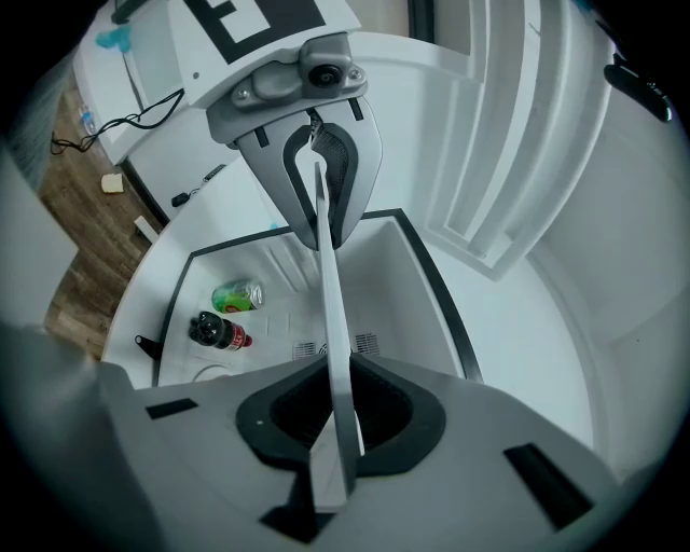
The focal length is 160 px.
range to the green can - 290 millimetres
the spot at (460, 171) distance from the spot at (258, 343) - 1262 millimetres
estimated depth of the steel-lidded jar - Not in view
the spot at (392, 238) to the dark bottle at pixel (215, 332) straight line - 358 millimetres
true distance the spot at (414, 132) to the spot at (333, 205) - 858 millimetres
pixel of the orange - Not in frame
